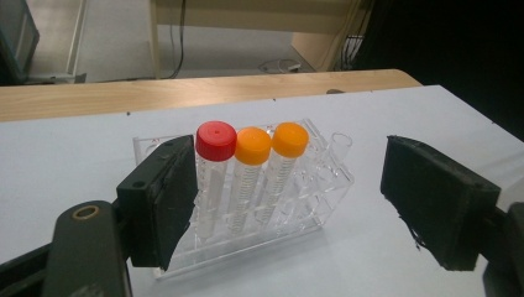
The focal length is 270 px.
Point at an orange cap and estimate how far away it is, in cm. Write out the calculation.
Position in the image: (253, 139)
Edge pixels: (252, 128), (252, 165)
Apparent size = 165 - 128 = 37 px
Actual size ≈ 2.1 cm
Depth = focal length · actual size / apparent size = 270 · 2.1 / 37 = 15.3 cm
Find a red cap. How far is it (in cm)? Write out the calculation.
Position in the image: (215, 133)
Edge pixels: (215, 121), (215, 161)
Apparent size = 161 - 121 = 40 px
Actual size ≈ 2.1 cm
Depth = focal length · actual size / apparent size = 270 · 2.1 / 40 = 14.2 cm
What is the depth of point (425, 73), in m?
1.159
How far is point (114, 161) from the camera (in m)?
0.270
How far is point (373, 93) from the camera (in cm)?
48.0
